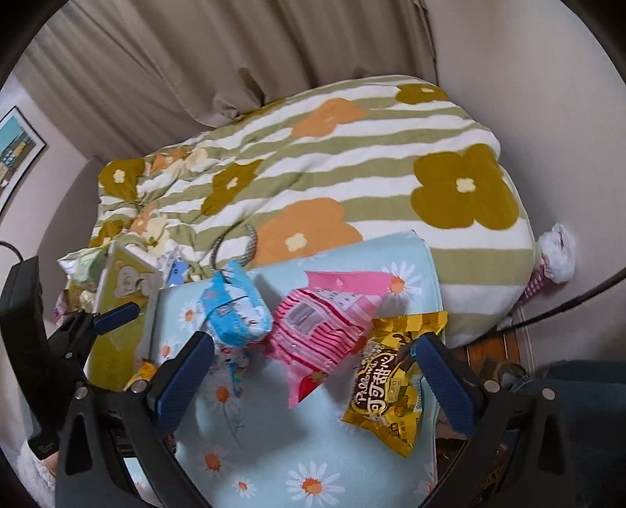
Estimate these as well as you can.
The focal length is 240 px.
For this image, determine the depth of the yellow chocolate bag at pixel (391, 386). A rough figure will do. Tell me briefly. -> Somewhere near 15 centimeters.
Say which is nearer to the lens: the yellow-green box at pixel (117, 289) or the striped flower blanket at pixel (352, 156). Tell me briefly. -> Looks like the yellow-green box.
how far away is the pink striped bag at pixel (321, 332) from the camera in this shot
A rough figure will do. Tell me briefly. -> Estimated at 17 centimeters.
Tell me if the light-blue daisy cloth at pixel (313, 449) is nearer to the camera than 10 centimeters. -> No
depth from camera for the point at (491, 338)
A rough figure will do. Tell me briefly. -> 71 centimeters.
camera to the blue-and-white bag at pixel (235, 309) distance pls
A rough figure will do. Tell me briefly. -> Approximately 21 centimeters.
In terms of depth, which comes first from the camera: the point at (227, 326) or the point at (245, 372)? Tell me briefly. -> The point at (227, 326).
How far off is the point at (128, 139) from whoever took this picture? A rough figure will do. Tell me briefly. -> It's roughly 102 centimeters from the lens.
